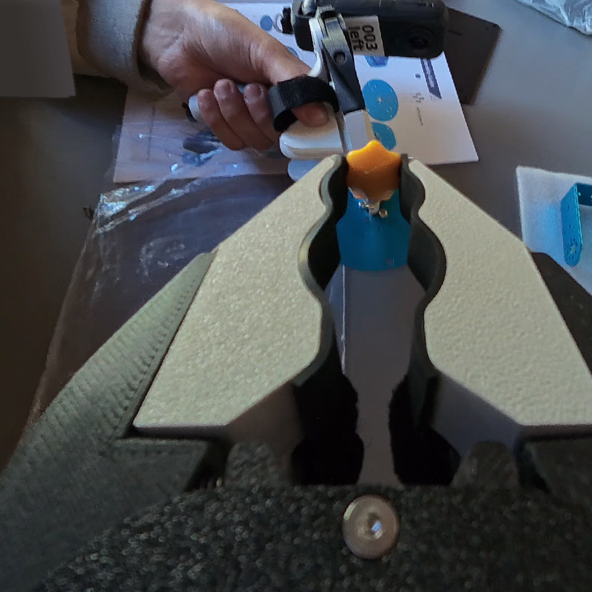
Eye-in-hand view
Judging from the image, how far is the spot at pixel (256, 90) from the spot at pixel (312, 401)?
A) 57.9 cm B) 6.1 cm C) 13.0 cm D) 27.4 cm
D)
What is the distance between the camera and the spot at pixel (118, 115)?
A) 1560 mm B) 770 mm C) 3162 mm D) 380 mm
D)
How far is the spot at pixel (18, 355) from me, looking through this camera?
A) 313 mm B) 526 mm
A)
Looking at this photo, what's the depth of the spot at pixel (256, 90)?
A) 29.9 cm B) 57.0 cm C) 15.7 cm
A)
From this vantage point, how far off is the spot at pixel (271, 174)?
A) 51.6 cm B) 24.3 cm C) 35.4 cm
C)
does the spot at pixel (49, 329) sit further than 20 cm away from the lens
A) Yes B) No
A)
